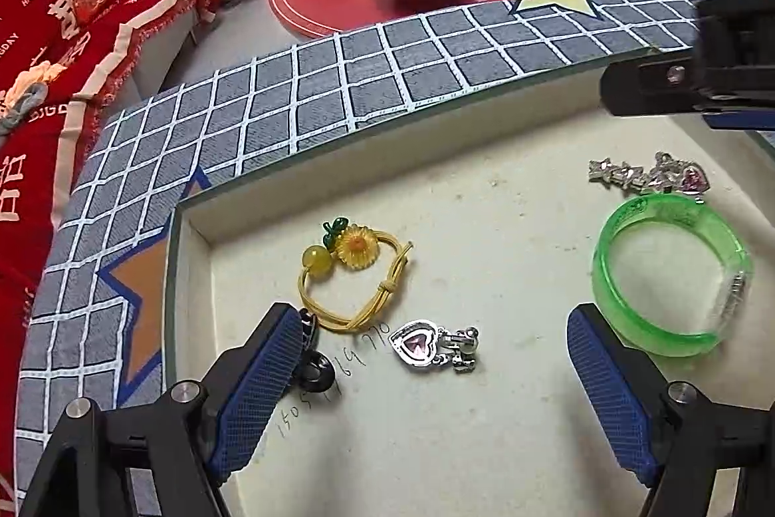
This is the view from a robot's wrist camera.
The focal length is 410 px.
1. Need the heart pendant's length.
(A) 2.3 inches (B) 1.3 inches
B
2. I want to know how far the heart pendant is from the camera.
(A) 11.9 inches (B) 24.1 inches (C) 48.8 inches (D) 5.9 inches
D
